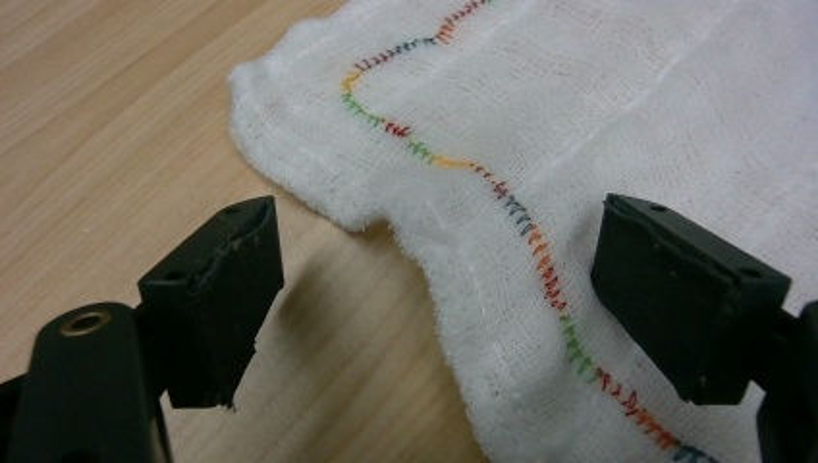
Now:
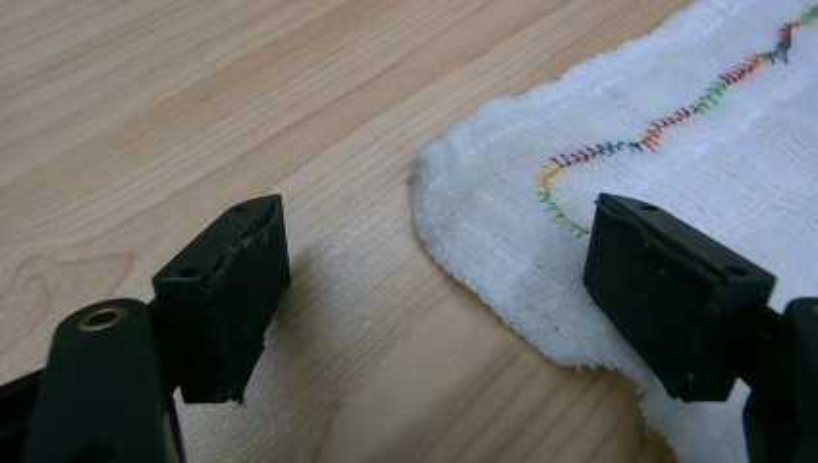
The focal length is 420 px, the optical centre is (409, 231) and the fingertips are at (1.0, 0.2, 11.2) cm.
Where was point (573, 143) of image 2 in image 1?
[374, 48]
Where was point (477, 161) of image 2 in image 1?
[286, 76]
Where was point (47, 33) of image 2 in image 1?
out of view
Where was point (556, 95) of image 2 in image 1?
[361, 10]
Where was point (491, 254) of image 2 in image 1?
[294, 151]
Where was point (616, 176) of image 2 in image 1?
[410, 69]
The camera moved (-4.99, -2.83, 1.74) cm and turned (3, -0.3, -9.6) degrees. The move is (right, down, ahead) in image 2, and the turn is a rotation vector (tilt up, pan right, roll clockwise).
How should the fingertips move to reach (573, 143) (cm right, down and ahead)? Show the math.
In image 1: (374, 48)
Lens distortion: small
Without the rotation = (374, 48) rotated by (-3, 0.3, 9.6) degrees = (405, 71)
Parallax in x = 405 - 573 = -168 px
Pixels from centre = 405 - 409 = -4 px
Depth = (focal length * move right - pixels from centre * move ahead) / parallax = (420 * (-4.99) - (-4) * 1.74) / (-168) = (-2095.8 - (-6.96)) / (-168) = -2088.84 / (-168) = 12.4 cm
Right of the camera = (x - centre x) * depth / focal length = (573 - 409) * 12.4 / 420 = 4.8 cm
Down from the camera = (y - centre y) * depth / focal length = (143 - 231) * 12.4 / 420 = -2.6 cm
From the fingertips = (right, down, depth) - fingertips = (4.8, -2.6, 12.4) - (1.0, 0.2, 11.2) = (3.8, -2.8, 1.2) cm
Would the fingertips close on that exact spot? no
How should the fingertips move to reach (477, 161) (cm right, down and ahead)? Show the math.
In image 1: (286, 76)
Lens distortion: small
Without the rotation = (286, 76) rotated by (-3, 0.3, 9.6) degrees = (316, 83)
Parallax in x = 316 - 477 = -161 px
Pixels from centre = 316 - 409 = -93 px
Depth = (focal length * move right - pixels from centre * move ahead) / parallax = (420 * (-4.99) - (-93) * 1.74) / (-161) = (-2095.8 - (-161.82)) / (-161) = -1933.98 / (-161) = 12.0 cm
Right of the camera = (x - centre x) * depth / focal length = (477 - 409) * 12.0 / 420 = 1.9 cm
Down from the camera = (y - centre y) * depth / focal length = (161 - 231) * 12.0 / 420 = -2.0 cm
From the fingertips = (right, down, depth) - fingertips = (1.9, -2.0, 12.0) - (1.0, 0.2, 11.2) = (0.9, -2.2, 0.8) cm
Would the fingertips close on that exact spot? no
